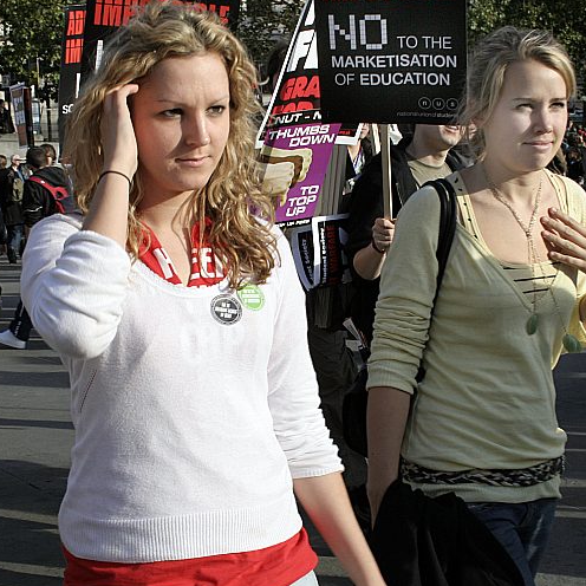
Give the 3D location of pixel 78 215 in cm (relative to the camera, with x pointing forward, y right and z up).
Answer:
(229, -38, 14)

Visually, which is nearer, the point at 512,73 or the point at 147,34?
the point at 147,34

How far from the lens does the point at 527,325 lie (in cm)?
296

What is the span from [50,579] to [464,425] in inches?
108

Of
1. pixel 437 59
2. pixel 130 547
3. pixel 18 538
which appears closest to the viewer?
pixel 130 547

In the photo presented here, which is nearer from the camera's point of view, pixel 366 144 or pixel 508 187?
pixel 508 187

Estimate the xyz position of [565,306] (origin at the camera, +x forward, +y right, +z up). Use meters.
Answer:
(3.06, 0.64, -0.03)

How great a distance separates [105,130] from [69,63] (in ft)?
21.5

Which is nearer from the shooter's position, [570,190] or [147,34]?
[147,34]

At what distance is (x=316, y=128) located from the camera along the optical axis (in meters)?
5.54

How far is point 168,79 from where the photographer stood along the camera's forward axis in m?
2.20

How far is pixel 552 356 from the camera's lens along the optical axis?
307 centimetres

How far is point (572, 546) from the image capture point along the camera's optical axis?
217 inches

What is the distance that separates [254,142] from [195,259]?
1.07 feet

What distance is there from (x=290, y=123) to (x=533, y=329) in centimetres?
274

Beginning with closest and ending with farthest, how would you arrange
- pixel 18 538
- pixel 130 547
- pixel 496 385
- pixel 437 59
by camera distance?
pixel 130 547
pixel 496 385
pixel 437 59
pixel 18 538

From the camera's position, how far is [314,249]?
5.19 m

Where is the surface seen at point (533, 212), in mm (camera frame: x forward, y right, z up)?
(3088, 575, 194)

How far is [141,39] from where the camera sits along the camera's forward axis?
2.21 meters

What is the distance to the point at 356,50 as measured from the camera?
4.85 meters

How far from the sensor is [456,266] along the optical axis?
2970 millimetres

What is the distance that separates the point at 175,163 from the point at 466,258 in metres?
0.97

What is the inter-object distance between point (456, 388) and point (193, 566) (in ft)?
3.28
